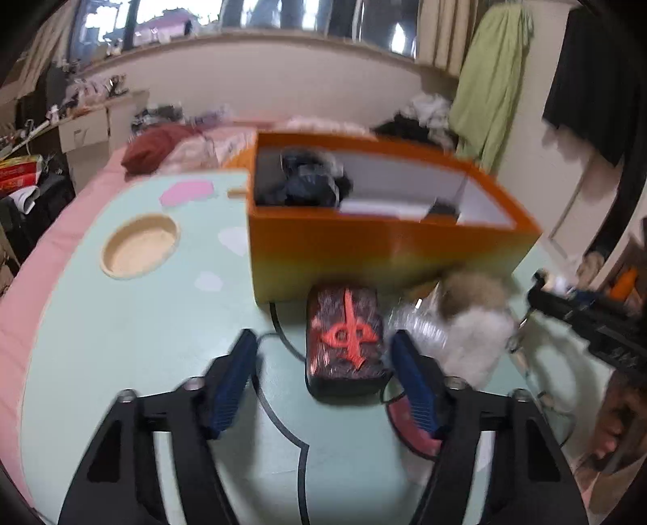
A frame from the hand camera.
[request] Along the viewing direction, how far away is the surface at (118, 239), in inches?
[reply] about 6.9 in
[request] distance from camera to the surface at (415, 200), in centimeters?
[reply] about 25.6 cm
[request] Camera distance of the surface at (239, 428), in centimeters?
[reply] about 10.0 cm
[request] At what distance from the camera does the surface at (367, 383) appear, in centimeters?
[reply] about 10.6 cm
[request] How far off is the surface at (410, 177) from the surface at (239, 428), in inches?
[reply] about 10.2 in
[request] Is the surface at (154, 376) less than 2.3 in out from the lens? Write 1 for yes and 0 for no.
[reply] 0
